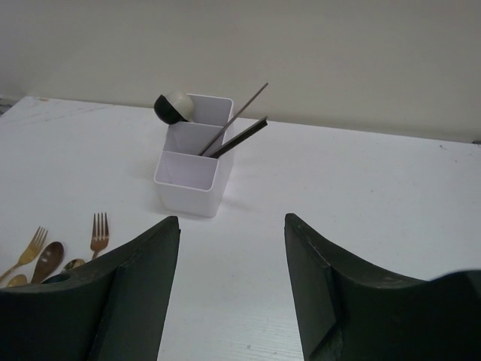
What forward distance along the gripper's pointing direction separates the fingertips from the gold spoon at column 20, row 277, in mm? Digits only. 86
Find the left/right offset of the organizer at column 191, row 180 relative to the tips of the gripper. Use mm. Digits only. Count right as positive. -78
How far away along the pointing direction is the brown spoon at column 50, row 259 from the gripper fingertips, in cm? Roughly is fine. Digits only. 11
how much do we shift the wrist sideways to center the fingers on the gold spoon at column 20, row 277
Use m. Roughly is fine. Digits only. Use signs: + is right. -0.31
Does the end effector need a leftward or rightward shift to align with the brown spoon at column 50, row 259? left
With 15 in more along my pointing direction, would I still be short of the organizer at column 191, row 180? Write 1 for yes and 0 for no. 0
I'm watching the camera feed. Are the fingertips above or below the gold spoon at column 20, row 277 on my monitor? above
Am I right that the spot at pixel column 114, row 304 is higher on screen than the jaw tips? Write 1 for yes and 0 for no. 0
